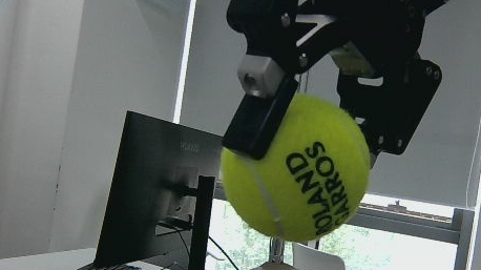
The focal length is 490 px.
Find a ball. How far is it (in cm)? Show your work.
Location: (295, 194)
Edges: (242, 217), (360, 129)
Apparent span = sqrt((360 - 242)**2 + (217 - 129)**2) = 147 px
True span ~ 6.7 cm
Distance = focal length * true span / apparent span = 490 * 6.7 / 147 = 22.3 cm
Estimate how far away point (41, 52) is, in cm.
213.5
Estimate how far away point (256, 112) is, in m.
0.199
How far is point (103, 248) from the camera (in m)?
0.933
